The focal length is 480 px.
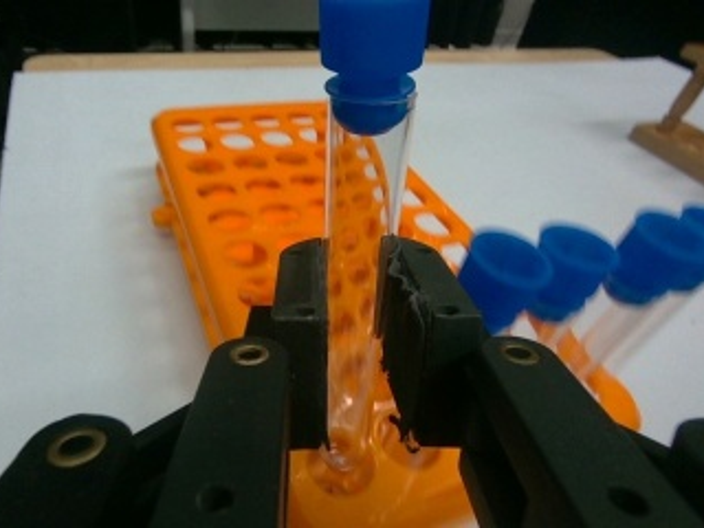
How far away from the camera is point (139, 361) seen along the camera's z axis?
0.645 ft

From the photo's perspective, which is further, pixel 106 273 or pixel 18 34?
pixel 18 34

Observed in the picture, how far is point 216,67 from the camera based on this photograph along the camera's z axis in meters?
0.487

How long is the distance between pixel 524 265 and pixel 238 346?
58mm

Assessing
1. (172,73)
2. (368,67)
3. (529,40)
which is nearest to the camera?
(368,67)

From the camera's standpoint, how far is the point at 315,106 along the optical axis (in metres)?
0.301

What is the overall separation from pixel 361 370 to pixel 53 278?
0.195 metres

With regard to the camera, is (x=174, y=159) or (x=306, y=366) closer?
(x=306, y=366)

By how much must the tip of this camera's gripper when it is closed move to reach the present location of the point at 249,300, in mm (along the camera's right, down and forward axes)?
(-37, 5, 57)

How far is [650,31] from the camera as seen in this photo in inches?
48.12

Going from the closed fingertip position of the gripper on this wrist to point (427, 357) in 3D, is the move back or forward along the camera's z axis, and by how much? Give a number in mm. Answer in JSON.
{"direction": "back", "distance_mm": 38}

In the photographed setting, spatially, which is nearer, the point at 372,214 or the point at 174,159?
the point at 372,214

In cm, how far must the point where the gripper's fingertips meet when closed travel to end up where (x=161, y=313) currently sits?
13.8

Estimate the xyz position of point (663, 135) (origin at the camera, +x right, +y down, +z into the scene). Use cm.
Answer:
(28.0, -11.6, 45.4)

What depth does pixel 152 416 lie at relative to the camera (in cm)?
18.0

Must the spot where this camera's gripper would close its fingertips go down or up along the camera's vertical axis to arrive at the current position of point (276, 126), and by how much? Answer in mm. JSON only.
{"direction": "up", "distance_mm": 87}

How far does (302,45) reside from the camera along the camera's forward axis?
225.1cm

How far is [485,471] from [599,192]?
36.5 cm

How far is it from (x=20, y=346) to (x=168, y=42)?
7.242 feet

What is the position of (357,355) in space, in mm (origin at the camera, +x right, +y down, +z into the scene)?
(1, 18, 93)

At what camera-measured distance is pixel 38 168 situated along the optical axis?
0.283 metres

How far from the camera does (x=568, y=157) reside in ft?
1.380

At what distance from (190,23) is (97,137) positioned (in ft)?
4.866

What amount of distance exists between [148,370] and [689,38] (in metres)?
1.386

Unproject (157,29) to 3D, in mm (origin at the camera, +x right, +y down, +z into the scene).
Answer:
(-841, -1012, 1989)

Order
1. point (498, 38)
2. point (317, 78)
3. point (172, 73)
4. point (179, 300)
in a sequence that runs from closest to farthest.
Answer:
1. point (179, 300)
2. point (172, 73)
3. point (317, 78)
4. point (498, 38)

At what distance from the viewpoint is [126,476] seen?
55mm
